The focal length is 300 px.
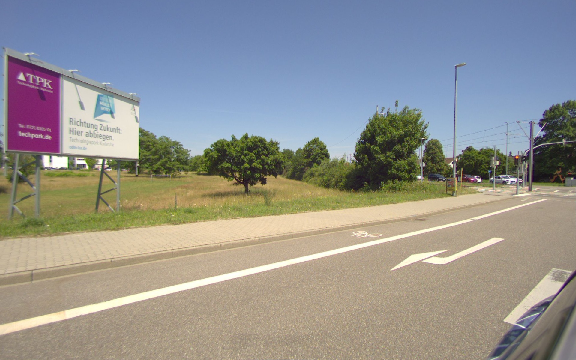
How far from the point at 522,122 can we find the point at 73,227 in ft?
129

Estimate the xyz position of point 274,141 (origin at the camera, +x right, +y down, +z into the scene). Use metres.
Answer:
(-1.05, -3.82, 33.47)

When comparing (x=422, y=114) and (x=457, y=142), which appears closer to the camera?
(x=457, y=142)

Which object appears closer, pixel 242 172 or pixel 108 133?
pixel 108 133

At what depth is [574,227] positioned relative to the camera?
358 inches

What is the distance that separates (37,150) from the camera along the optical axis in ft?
43.4

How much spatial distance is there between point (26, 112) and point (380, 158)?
32.3 metres

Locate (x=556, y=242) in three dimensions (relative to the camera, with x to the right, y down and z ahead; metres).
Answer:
(6.37, 1.49, 6.97)

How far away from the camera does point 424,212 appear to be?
1223 cm

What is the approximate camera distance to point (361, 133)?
135ft

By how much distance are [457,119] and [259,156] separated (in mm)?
21827

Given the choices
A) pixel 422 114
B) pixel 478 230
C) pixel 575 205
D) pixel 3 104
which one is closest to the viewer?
pixel 478 230

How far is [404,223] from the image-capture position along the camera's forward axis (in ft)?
33.1

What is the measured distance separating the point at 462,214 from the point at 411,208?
6.42 ft

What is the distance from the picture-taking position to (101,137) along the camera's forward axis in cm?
1677

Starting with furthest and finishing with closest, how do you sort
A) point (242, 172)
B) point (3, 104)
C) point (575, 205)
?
point (242, 172)
point (575, 205)
point (3, 104)

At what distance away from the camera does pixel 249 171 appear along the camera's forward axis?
30193 millimetres

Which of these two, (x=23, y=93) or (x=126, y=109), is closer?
(x=23, y=93)

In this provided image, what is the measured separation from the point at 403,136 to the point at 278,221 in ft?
101

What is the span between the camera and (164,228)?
7426mm

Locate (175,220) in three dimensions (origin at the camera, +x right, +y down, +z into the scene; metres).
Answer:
(-3.00, 1.17, 8.18)

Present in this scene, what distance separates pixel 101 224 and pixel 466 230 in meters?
9.75

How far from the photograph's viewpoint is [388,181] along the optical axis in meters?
33.5
